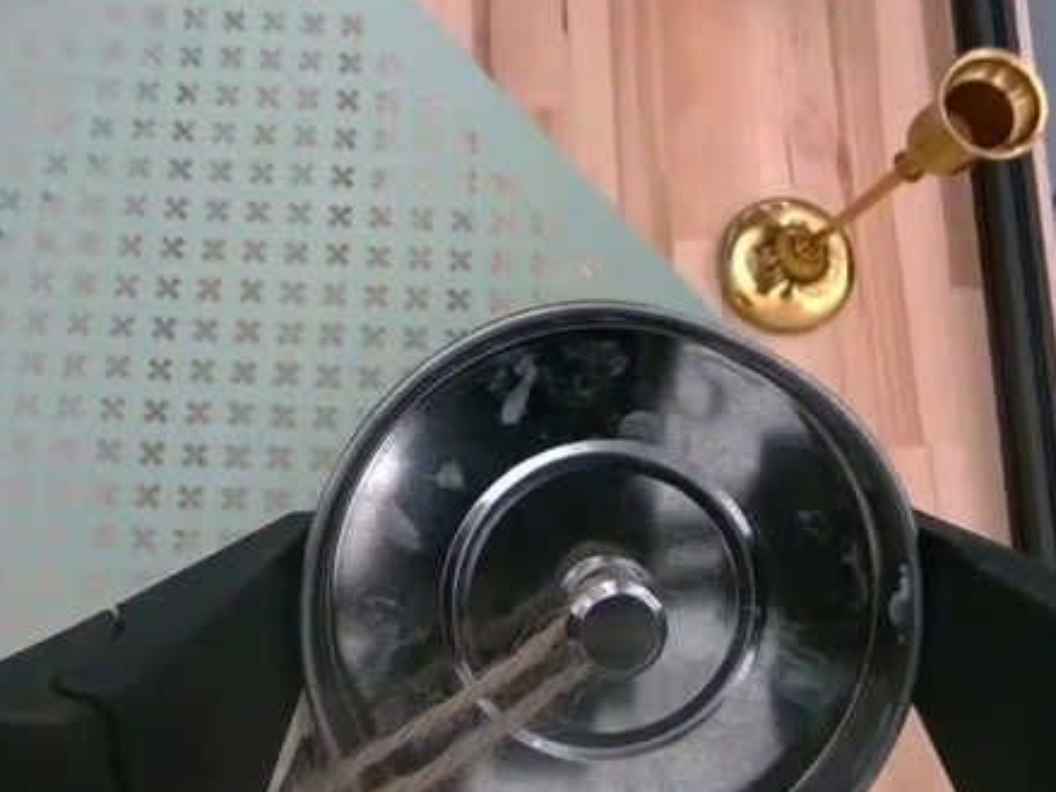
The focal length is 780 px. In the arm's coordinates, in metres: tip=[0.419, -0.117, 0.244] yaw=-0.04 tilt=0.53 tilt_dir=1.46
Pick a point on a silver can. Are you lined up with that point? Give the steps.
Silver can: at (607, 583)
Going straight down, the gripper lands at: (600, 546)
Gap right in the image ≈ -0.002 m
Gap up in the image ≈ -0.004 m
Image right, in the arm's axes = (cos(yaw), sin(yaw)) = (cos(-0.04), sin(-0.04)) = (0.999, -0.040)
Image up, in the arm's axes = (-sin(yaw), cos(yaw)) = (0.040, 0.999)
Move = gap right × image right + gap up × image up = -0.002 × (0.999, -0.040) + (-0.004) × (0.040, 0.999) = (-0.002, -0.004) m
Goal = tip + move = (0.419, -0.117) + (-0.002, -0.004) = (0.417, -0.121) m
Distance to move = √((-0.002)² + (-0.004)²) = 0.004 m
Lined up (within 0.02 m)? 0.004 < 0.02, so yes
